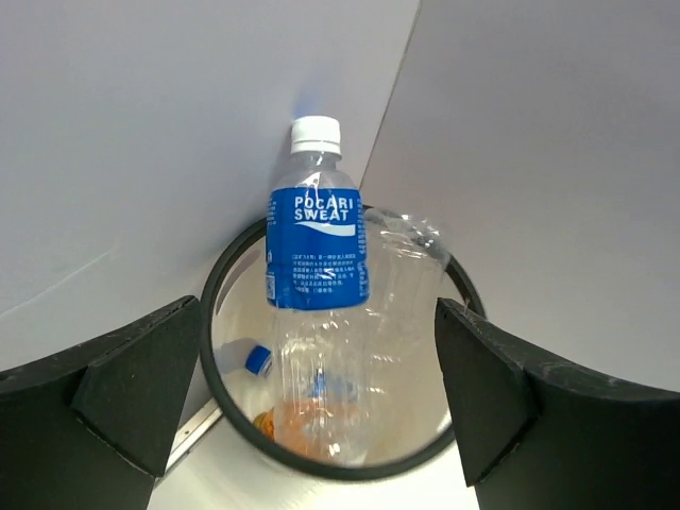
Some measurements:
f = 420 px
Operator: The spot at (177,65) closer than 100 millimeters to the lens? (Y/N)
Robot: N.
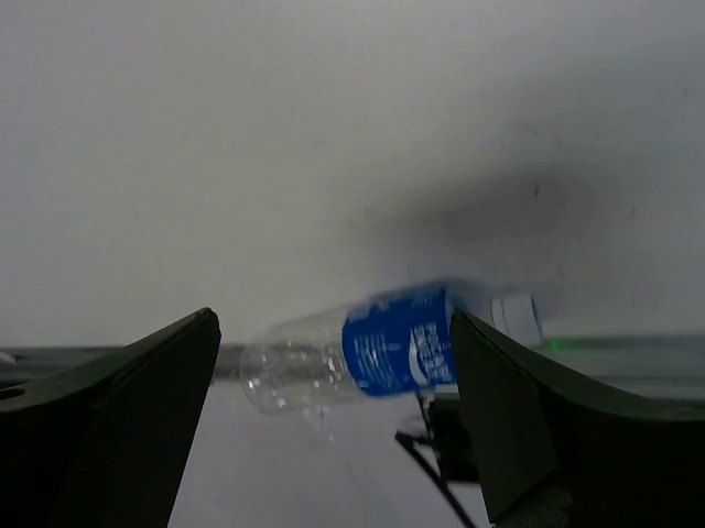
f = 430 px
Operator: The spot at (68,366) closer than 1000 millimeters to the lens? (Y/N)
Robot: Y.
